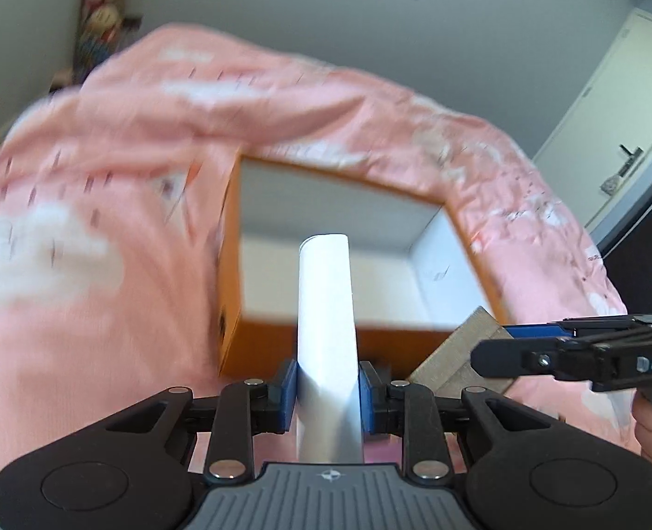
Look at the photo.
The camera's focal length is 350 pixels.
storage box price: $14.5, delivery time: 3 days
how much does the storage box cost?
the storage box costs $14.5.
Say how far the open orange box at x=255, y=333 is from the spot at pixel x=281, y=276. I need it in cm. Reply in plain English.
Somewhere around 18.1 cm.
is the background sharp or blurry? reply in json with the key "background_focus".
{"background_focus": "blurry"}
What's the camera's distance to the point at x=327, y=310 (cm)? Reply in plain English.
Looks like 15.3 cm.
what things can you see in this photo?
there's a black gripper holding a white cylindrical object, an open box, pink printed bedding, a second black gripper holding a greyish-brown block, and a white door.
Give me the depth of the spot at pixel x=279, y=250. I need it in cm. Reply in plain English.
Around 44.8 cm.
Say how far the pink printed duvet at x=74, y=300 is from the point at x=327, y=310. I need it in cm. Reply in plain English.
~19.0 cm
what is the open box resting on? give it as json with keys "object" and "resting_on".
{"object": "open box", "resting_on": "pink printed bedding"}
